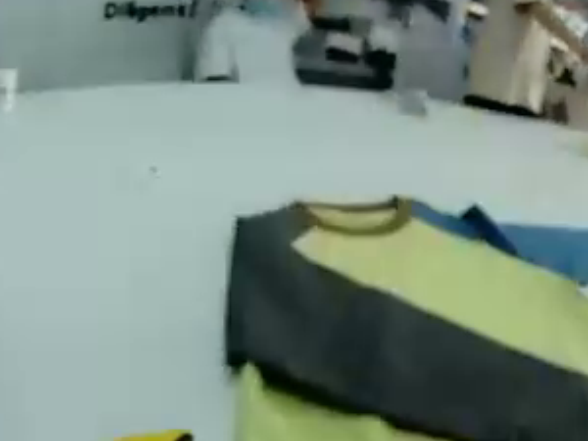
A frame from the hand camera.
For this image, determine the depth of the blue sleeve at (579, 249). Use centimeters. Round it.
45
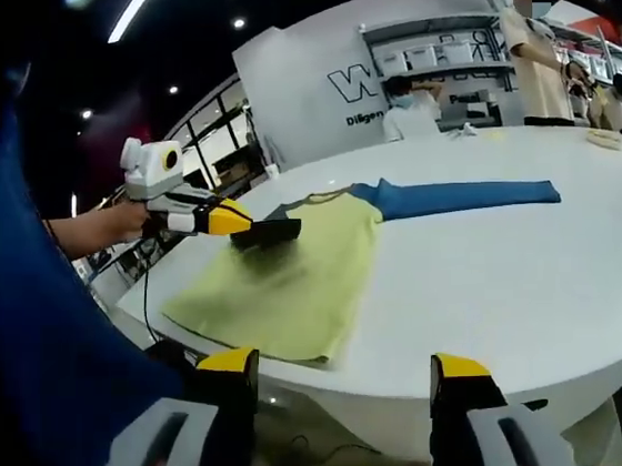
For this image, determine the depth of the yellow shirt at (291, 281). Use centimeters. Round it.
30
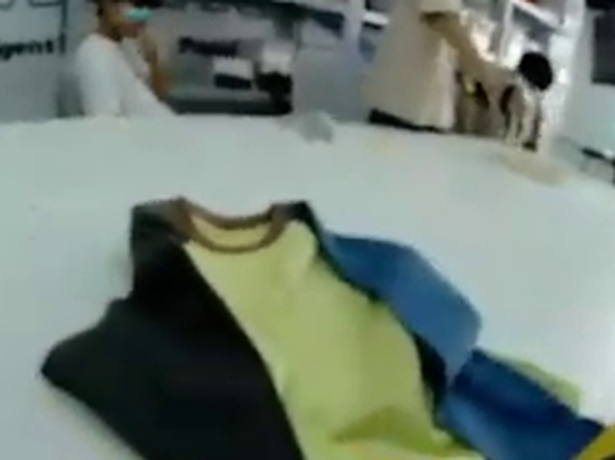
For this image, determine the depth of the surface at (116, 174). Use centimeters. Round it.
61
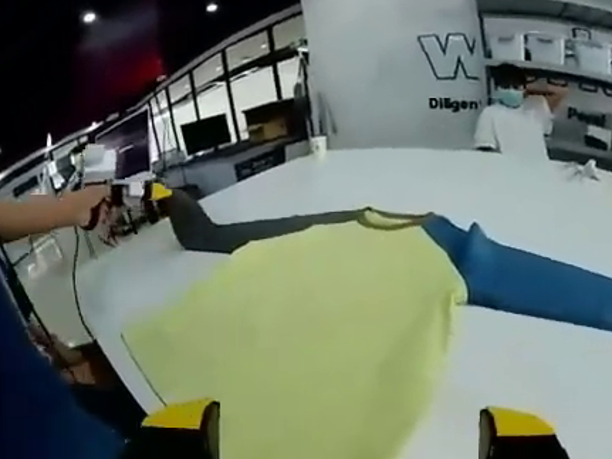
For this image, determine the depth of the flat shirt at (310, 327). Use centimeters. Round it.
29
